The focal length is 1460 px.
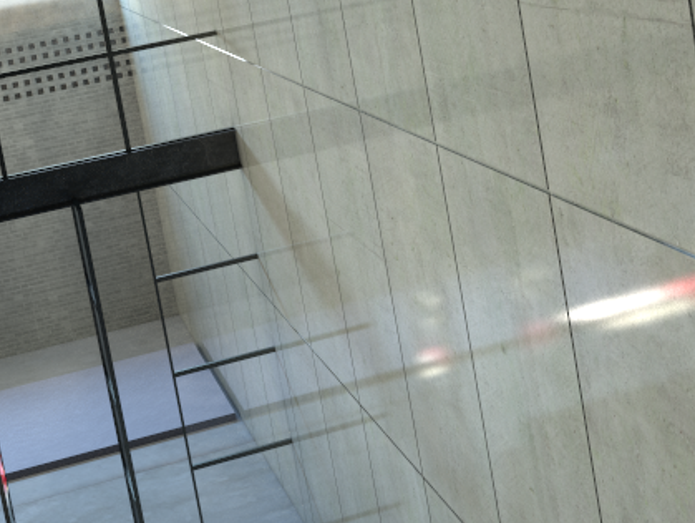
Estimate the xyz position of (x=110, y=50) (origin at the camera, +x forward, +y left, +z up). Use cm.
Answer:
(1255, 207, 182)

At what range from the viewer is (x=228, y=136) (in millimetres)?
13003

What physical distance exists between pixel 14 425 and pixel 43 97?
648 centimetres

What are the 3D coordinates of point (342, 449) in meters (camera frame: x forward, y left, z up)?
(11.45, 0.04, -1.40)

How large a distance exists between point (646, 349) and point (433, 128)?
7.15 ft

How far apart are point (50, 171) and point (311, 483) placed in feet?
11.7

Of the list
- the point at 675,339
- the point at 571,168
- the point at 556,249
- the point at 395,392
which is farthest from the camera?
the point at 395,392

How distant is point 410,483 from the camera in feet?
31.1

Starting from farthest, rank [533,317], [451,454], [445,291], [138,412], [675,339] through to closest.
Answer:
[138,412], [451,454], [445,291], [533,317], [675,339]

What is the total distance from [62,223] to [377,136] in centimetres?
1315

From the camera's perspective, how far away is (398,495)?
990 centimetres

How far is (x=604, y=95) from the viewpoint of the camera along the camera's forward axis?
5103 mm

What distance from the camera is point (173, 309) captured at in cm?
1323

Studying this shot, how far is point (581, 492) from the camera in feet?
21.0

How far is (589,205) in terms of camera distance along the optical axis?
549 centimetres

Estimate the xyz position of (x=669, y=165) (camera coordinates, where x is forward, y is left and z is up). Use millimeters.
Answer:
(4759, -1050, 314)

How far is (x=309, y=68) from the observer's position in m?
9.52

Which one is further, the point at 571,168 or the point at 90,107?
the point at 90,107

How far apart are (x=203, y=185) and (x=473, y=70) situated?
693cm

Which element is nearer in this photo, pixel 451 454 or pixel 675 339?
pixel 675 339

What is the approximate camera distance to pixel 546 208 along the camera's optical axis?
5938mm

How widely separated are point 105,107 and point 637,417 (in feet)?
26.3

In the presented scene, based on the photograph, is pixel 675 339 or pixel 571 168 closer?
pixel 675 339
